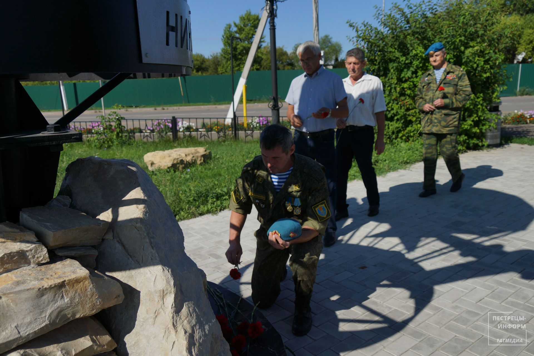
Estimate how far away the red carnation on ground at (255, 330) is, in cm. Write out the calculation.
Endpoints: (255, 322), (255, 338)
Actual size ≈ 9.7 cm
Size in pixels = 338 − 322 = 16 px
Focal length ≈ 420 px
Distance from the camera = focal length × actual size / size in pixels = 420 × 9.7 / 16 = 254.6 cm
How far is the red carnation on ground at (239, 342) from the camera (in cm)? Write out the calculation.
Endpoints: (243, 335), (234, 348)
Actual size ≈ 9.1 cm
Size in pixels = √((243 − 234)² + (348 − 335)²) = 16 px
Distance from the camera = focal length × actual size / size in pixels = 420 × 9.1 / 16 = 238.9 cm
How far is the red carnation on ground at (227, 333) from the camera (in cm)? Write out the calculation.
Endpoints: (223, 325), (228, 342)
Actual size ≈ 10.4 cm
Size in pixels = √((228 − 223)² + (342 − 325)²) = 18 px
Distance from the camera = focal length × actual size / size in pixels = 420 × 10.4 / 18 = 242.7 cm
